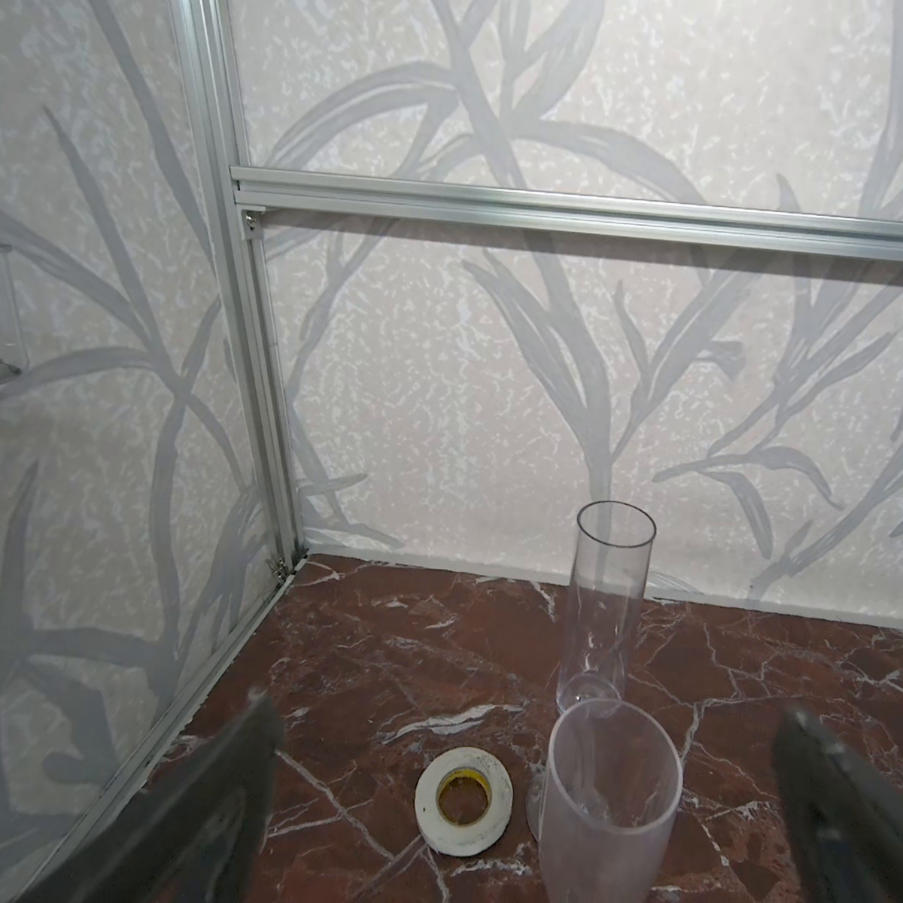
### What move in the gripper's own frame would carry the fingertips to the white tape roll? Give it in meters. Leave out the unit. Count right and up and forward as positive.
-0.041, -0.306, +0.198

